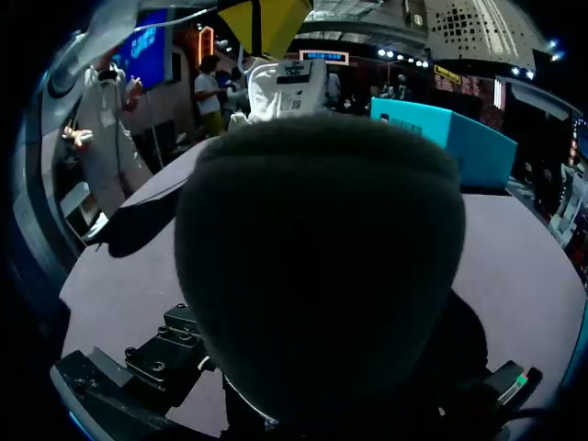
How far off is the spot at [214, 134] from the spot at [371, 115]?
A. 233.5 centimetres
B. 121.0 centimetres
A
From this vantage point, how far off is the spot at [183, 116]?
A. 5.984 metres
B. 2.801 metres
B
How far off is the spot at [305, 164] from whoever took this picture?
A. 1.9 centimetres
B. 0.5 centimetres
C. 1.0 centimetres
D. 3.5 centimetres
D
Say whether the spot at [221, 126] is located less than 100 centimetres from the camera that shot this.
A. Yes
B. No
B
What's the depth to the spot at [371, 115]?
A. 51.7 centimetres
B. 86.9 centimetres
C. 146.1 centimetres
A
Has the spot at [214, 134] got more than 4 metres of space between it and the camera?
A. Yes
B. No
B
